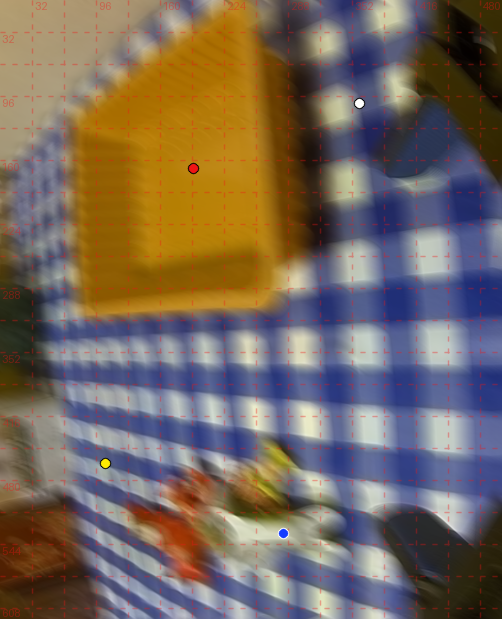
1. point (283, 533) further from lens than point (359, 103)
Yes.
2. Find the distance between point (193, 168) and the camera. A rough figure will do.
44 centimeters.
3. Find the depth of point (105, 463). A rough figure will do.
62 centimeters.
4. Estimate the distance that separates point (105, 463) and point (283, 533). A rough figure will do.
34 centimeters.
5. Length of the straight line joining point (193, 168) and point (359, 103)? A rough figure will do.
18 centimeters.
